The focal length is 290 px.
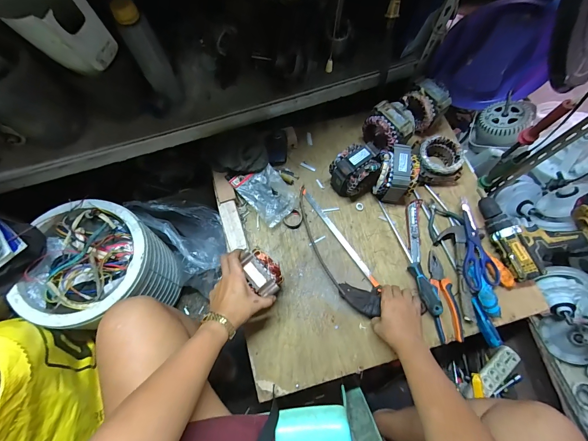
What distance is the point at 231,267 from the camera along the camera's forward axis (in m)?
0.514

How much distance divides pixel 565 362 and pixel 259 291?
2.643 feet

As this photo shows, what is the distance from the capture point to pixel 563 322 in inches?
27.78

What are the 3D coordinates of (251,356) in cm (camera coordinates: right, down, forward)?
(-8.8, 28.2, 59.0)

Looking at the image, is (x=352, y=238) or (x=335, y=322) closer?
(x=335, y=322)

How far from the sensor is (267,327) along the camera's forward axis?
1.994 ft

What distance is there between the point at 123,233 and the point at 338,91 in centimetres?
64.7

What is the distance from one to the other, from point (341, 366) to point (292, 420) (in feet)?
0.472

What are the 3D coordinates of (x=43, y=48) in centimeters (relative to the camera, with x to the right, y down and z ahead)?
(-42.5, -29.2, 48.4)

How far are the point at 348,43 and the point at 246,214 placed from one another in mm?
478

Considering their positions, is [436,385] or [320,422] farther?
[320,422]

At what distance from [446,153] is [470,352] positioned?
54.3cm

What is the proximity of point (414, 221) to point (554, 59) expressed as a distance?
389 mm

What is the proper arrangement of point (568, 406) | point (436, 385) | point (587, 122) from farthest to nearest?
point (568, 406) > point (587, 122) > point (436, 385)

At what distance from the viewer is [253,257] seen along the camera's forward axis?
0.547m

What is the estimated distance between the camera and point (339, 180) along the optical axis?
65.6cm

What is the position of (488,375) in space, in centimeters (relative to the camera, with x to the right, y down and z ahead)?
(50.1, 39.8, 73.5)

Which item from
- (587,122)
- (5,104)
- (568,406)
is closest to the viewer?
(587,122)

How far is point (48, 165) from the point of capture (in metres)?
0.629

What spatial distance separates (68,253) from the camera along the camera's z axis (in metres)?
0.672

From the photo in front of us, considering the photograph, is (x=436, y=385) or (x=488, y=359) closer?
(x=436, y=385)

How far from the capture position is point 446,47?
0.685 metres

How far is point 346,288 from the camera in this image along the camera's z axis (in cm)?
63.4
